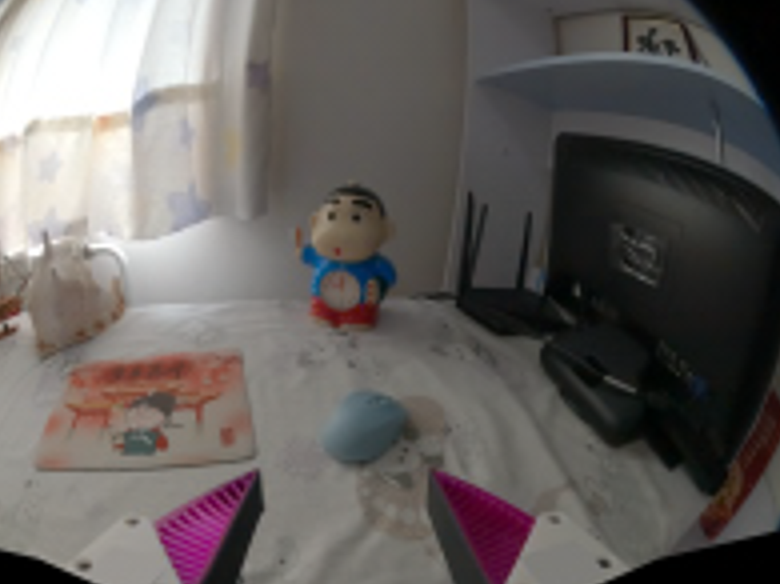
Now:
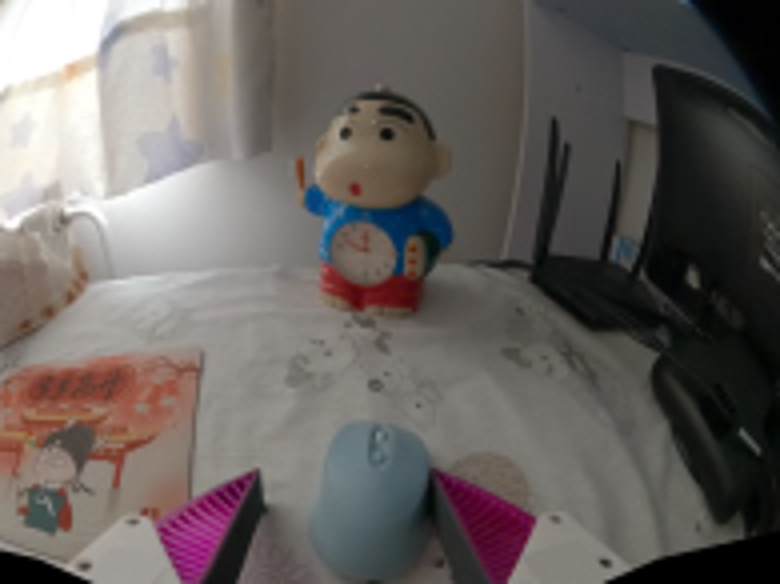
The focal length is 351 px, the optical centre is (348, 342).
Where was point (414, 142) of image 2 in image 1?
[372, 221]
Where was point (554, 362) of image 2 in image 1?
[465, 352]
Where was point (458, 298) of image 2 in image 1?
[402, 318]
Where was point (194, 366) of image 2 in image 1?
[236, 357]
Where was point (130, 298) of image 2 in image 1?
[170, 318]
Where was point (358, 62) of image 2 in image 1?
[332, 141]
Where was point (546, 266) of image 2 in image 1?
[467, 296]
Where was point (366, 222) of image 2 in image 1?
[342, 270]
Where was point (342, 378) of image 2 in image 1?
[331, 361]
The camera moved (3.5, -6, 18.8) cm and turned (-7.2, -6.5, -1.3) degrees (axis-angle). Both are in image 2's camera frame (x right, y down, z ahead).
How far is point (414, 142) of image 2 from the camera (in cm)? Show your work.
Match in image 1: (372, 221)
Lens distortion: too large to triangulate
Depth ≈ 24.8 cm
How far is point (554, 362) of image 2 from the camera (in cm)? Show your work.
Match in image 1: (465, 352)
Lens distortion: too large to triangulate
Depth ≈ 29.6 cm
